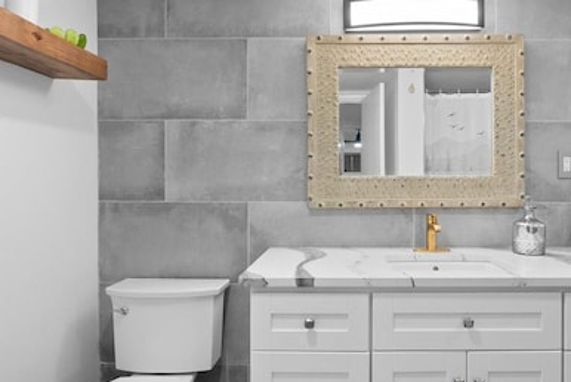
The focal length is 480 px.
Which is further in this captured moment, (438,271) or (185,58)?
(185,58)

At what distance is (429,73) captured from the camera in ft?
7.09

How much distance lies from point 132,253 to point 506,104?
190 centimetres

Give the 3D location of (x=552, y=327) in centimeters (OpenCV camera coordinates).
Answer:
(90, 46, 152)

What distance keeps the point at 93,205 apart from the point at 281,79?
3.47 feet

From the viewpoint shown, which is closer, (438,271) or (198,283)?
(438,271)

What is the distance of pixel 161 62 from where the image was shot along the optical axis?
2.35 m

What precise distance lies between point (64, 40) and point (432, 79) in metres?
1.50

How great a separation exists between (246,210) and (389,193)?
2.24ft

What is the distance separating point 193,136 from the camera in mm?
2333

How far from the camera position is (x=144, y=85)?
7.75 ft

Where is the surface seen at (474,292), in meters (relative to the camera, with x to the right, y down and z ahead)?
(0.64, 0.34, 1.56)

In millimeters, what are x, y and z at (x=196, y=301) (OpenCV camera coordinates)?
(-364, 459, 2069)

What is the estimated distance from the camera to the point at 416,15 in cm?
213

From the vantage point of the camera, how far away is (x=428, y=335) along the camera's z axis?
5.20ft

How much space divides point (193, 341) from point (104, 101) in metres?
1.19

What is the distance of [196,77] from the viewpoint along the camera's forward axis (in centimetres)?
233

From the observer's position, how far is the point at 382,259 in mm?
1950

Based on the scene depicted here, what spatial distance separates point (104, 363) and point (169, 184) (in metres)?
0.90

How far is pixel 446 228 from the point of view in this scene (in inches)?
86.4
